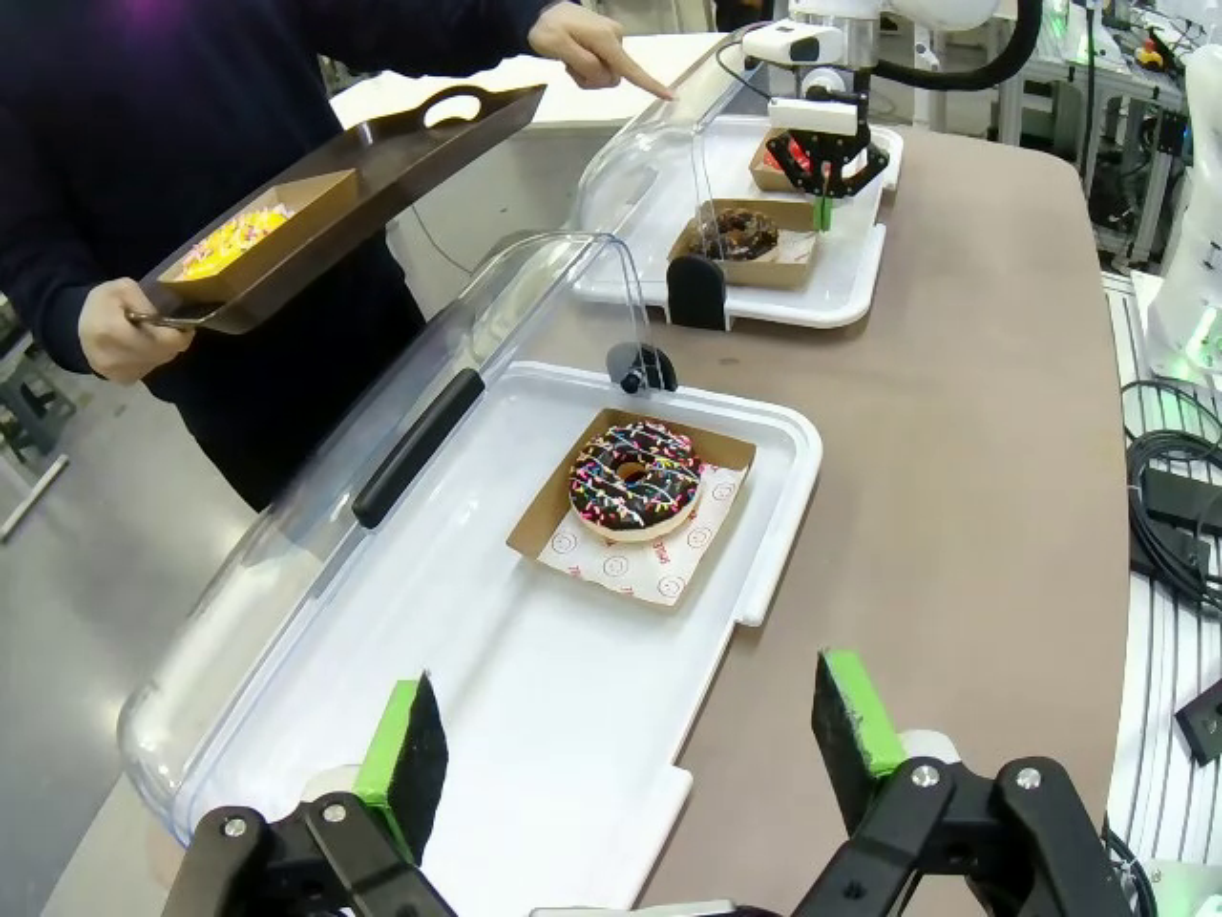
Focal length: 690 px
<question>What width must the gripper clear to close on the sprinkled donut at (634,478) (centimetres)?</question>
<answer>~9.1 centimetres.</answer>
